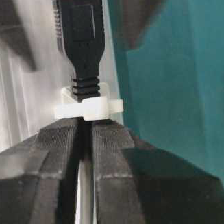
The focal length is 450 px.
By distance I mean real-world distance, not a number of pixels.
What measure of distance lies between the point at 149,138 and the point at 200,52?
0.050m

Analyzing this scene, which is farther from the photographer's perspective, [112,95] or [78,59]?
[112,95]

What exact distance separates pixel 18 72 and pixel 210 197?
12.5 cm

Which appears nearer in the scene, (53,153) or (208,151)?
(53,153)

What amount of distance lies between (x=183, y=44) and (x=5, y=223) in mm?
163

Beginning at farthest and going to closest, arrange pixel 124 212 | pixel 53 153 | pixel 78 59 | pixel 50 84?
pixel 50 84 > pixel 78 59 > pixel 53 153 > pixel 124 212

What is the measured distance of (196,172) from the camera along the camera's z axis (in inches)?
3.60

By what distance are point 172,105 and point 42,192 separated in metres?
0.146

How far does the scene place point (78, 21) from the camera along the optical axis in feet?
0.417

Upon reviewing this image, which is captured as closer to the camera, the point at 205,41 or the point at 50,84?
the point at 50,84

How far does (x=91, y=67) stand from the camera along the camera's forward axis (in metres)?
0.131

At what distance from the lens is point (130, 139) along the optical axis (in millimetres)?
116

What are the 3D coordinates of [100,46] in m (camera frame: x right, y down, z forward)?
(-0.003, -0.019, 0.129)

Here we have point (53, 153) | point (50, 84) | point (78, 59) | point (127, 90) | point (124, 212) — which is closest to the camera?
point (124, 212)

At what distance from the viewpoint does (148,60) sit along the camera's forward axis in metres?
0.220

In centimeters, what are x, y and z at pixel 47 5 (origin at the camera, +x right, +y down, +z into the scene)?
(-2.7, -4.5, 18.8)

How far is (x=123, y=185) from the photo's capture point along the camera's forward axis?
86 millimetres

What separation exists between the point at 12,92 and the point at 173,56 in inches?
3.26

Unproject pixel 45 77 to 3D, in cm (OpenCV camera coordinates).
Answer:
(-2.8, -1.5, 18.8)

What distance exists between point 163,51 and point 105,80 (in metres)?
0.044

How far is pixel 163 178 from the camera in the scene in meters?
0.088

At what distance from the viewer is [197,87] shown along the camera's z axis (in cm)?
22.4

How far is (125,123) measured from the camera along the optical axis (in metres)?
0.220
